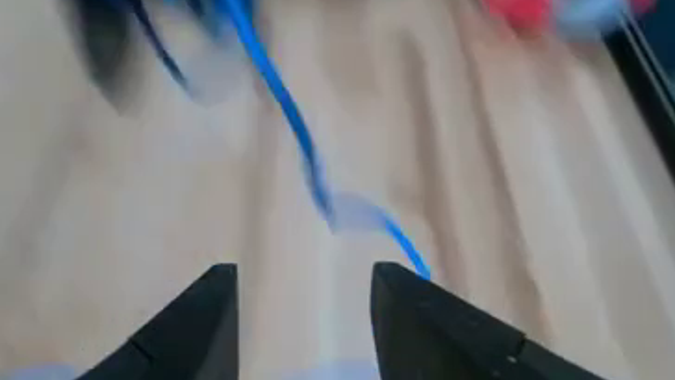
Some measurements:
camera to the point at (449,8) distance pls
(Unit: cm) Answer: 55
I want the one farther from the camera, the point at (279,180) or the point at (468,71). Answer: point at (468,71)
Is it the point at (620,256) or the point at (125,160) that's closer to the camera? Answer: point at (125,160)
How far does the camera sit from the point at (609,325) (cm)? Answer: 37
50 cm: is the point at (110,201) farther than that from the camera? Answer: no
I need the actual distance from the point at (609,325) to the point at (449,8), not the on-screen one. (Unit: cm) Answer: 30
